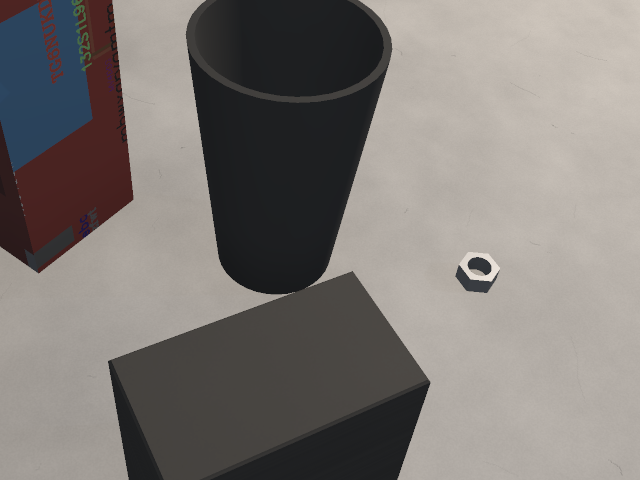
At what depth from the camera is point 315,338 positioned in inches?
9.82

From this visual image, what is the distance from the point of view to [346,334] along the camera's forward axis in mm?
251

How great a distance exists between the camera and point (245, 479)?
0.751 feet

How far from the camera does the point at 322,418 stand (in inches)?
9.14

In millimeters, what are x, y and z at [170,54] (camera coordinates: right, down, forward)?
(-83, -103, 472)

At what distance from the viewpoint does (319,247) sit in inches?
13.76

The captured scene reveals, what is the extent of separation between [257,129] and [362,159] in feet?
0.488

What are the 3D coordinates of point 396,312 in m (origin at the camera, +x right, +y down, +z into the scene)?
(0.033, 0.031, 0.366)

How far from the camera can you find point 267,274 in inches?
13.95

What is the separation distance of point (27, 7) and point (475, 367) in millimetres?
218

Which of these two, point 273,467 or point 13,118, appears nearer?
point 273,467

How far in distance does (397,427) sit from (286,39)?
16.1cm

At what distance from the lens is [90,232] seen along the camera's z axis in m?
0.379

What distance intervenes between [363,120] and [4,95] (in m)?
0.125

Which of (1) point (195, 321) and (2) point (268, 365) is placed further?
(1) point (195, 321)

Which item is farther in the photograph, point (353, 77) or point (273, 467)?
point (353, 77)

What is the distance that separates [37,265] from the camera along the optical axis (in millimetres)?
358

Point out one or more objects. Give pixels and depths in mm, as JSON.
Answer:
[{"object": "cup", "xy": [283, 141], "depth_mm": 289}]
